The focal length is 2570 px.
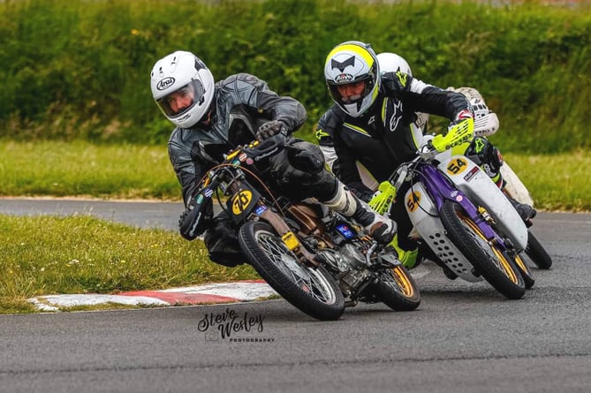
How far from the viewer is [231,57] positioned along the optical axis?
45.5m

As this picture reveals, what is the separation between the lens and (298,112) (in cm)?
1722

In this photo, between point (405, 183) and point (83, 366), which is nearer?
point (83, 366)

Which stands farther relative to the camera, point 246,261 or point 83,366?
point 246,261

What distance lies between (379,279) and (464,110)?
2.43 meters

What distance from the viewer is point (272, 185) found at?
16.5m

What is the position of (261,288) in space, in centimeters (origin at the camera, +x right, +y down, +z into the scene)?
(-25, 67, 1880)

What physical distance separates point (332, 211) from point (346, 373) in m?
4.48

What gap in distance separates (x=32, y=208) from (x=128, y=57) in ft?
55.2

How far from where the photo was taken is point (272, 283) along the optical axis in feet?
47.9

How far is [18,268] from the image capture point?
18.7 m

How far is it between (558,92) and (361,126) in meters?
23.9

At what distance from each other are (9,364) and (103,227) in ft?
36.4

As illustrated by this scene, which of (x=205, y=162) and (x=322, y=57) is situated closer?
(x=205, y=162)

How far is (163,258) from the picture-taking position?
19906mm

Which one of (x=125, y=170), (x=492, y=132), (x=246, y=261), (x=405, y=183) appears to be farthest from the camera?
(x=125, y=170)

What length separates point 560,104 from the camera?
42469mm

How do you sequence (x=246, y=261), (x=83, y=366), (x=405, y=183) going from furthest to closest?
(x=405, y=183) → (x=246, y=261) → (x=83, y=366)

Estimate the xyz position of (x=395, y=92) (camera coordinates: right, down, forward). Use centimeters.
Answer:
(74, -77, 1895)

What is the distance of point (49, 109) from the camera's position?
4694cm

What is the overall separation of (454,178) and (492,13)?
87.8 feet

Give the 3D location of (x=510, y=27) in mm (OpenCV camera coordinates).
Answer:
(3638, -2860, 43625)

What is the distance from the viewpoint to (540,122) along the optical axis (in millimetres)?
42437
